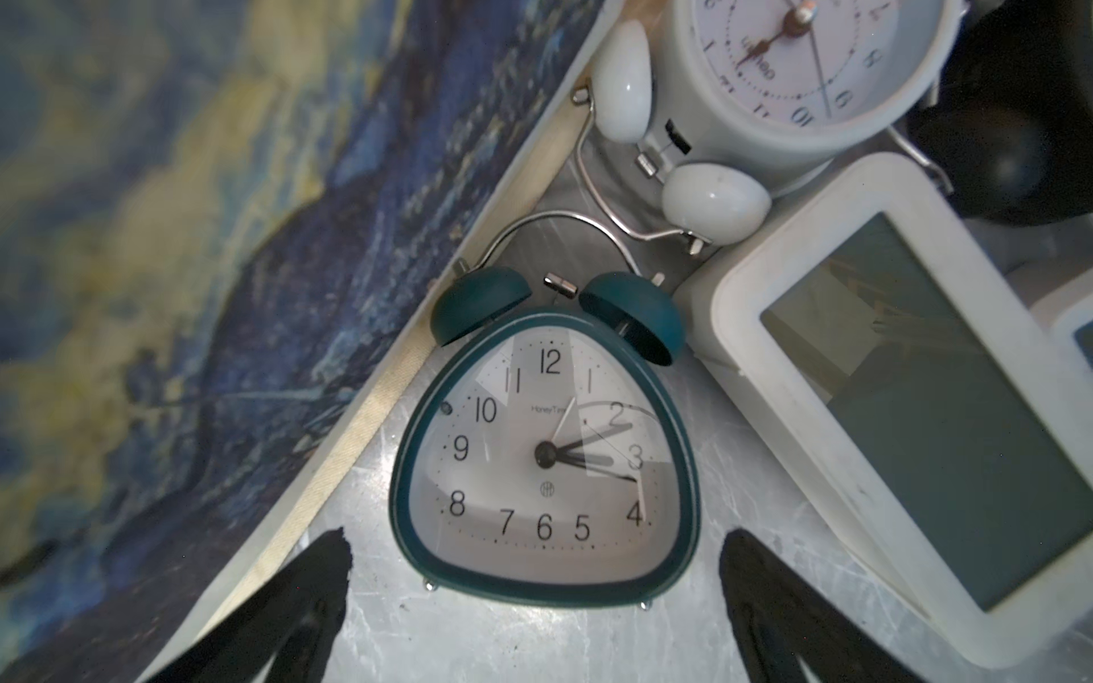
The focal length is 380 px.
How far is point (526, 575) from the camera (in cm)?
10.8
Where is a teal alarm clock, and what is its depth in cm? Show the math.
Pixel: (544, 482)
Edge pixels: (416, 408), (675, 408)
Size in the image = 675 − 416 = 259 px
Real size ≈ 7.3 cm
Distance from the camera = focal length × real size ÷ size in the image = 380 × 7.3 ÷ 259 = 10.7 cm
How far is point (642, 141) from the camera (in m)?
0.139
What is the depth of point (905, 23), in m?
0.104
